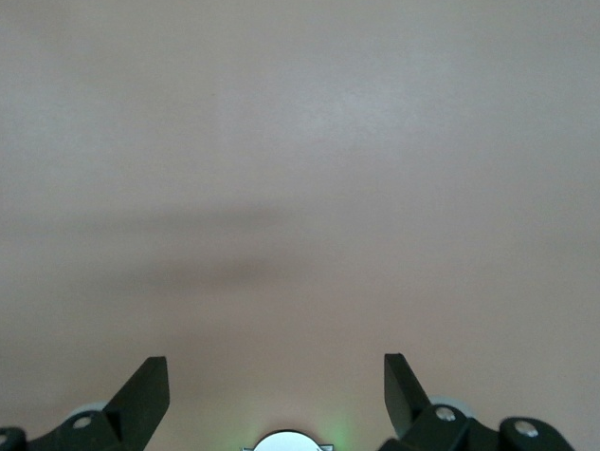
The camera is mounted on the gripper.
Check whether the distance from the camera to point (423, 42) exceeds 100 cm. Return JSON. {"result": false}
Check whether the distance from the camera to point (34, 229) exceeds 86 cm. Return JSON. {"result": false}
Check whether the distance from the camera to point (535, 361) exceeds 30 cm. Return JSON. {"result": true}
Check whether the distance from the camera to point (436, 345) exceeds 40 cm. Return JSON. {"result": true}
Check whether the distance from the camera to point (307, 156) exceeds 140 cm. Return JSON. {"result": false}
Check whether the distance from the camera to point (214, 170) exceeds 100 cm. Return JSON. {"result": false}
